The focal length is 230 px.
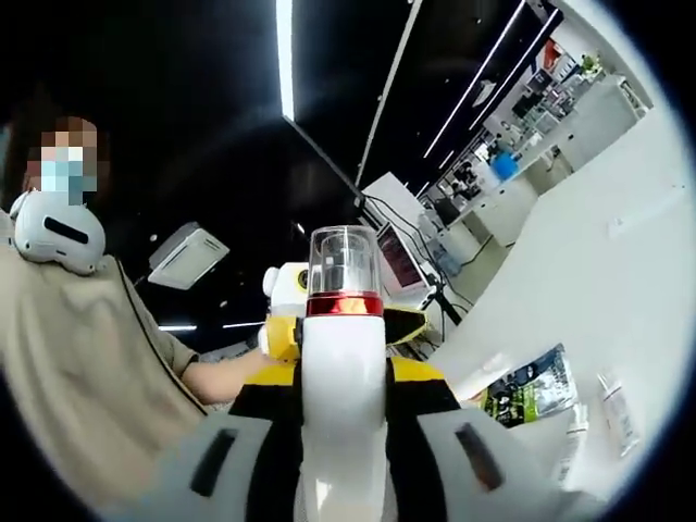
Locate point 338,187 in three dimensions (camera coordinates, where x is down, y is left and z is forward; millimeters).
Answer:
(-180, 19, 551)

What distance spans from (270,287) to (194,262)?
9.489ft

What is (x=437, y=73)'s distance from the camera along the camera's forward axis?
8.500 feet

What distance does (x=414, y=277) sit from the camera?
67.4 cm

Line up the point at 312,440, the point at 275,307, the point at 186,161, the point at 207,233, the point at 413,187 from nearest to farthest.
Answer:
the point at 312,440, the point at 275,307, the point at 186,161, the point at 207,233, the point at 413,187

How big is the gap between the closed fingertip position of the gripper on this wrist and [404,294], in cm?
69.4

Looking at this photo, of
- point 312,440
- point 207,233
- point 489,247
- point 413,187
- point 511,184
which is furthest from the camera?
point 413,187

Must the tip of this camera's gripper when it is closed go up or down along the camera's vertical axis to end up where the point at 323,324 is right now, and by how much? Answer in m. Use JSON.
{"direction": "up", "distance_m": 0.028}

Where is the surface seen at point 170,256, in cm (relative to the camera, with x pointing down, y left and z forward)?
(-4.1, 200.0, 204.0)

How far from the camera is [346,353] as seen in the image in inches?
3.52

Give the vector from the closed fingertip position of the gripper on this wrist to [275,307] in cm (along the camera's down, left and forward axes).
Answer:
(-0.8, 8.2, 9.1)

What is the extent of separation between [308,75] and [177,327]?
4720mm

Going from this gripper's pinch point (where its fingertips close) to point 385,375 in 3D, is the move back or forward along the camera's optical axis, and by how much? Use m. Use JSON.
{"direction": "back", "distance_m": 0.035}

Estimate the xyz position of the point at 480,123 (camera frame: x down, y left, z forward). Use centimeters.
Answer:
(-339.5, -333.2, 422.6)

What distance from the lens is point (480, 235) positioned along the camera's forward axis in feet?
11.011

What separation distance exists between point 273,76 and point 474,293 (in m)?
3.066

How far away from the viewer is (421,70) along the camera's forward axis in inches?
94.00

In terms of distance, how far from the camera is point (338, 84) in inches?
79.58

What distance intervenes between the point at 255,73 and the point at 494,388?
2.285 m

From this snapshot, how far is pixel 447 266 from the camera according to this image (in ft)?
11.771

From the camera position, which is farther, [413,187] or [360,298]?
[413,187]

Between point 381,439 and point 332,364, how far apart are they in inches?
1.83

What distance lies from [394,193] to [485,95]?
3.361 m

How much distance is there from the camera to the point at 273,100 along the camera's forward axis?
5.562 ft

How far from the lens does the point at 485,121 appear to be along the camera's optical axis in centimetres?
403.6

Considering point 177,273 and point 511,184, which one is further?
point 177,273

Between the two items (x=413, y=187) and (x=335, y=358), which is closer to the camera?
(x=335, y=358)
